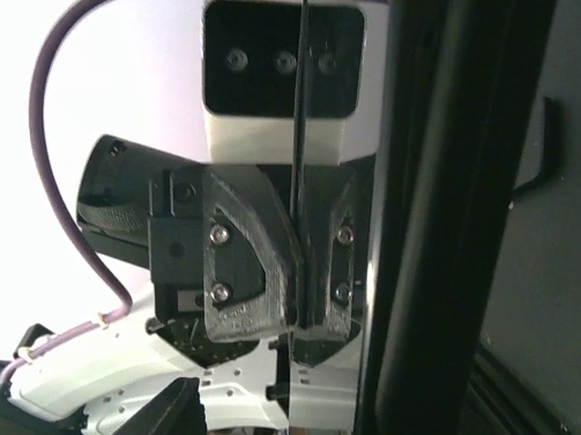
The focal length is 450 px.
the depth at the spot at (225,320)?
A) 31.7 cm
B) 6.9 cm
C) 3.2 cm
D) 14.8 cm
D
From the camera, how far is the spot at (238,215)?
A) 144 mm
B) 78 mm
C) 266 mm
A
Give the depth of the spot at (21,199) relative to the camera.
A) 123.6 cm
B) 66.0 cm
B
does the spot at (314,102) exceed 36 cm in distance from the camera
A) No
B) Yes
A
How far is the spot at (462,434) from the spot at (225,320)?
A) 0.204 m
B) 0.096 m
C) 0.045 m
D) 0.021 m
B
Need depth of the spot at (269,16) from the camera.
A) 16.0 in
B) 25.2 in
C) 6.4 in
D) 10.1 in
C
